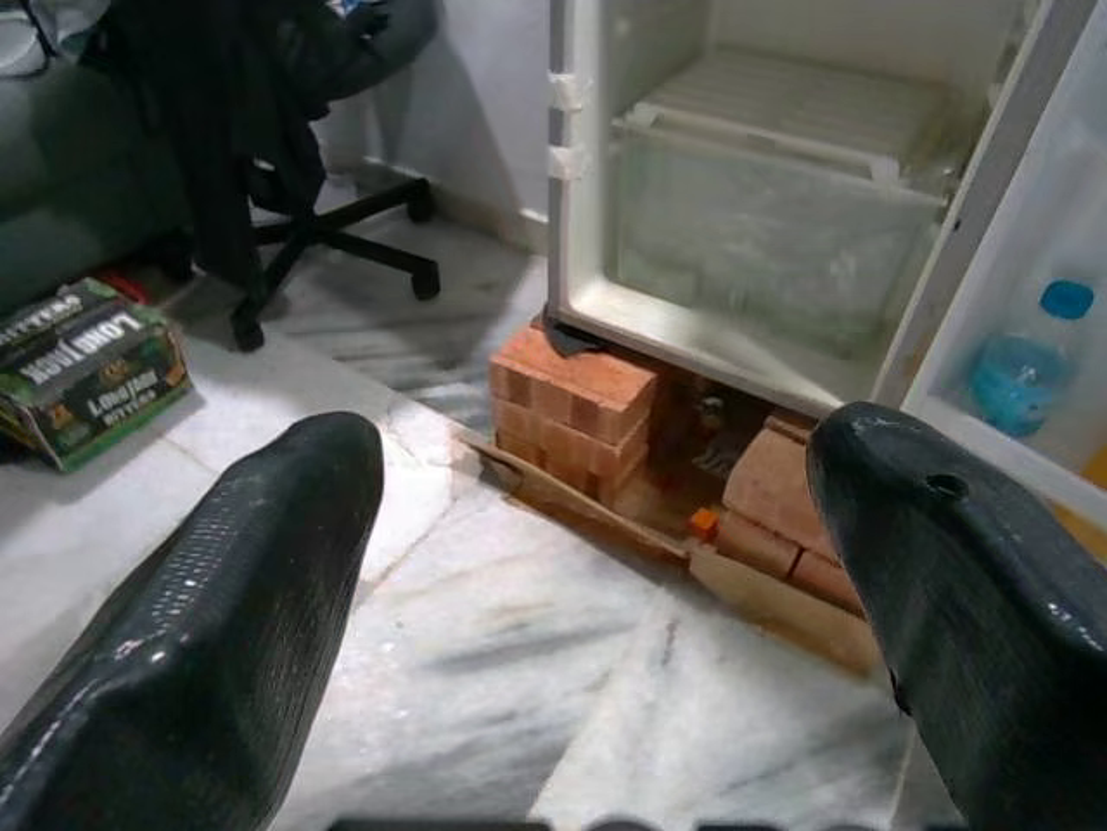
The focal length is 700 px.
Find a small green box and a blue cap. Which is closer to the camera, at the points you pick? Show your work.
Small green box: at (90, 359), depth ≈ 96.5 cm
Blue cap: at (1066, 298), depth ≈ 48.8 cm
Comparison: 48.8 < 96.5
Closer: blue cap
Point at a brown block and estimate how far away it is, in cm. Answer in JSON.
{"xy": [767, 489], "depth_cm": 76.7}
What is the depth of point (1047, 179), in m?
0.44
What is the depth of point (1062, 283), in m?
0.49
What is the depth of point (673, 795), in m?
0.71
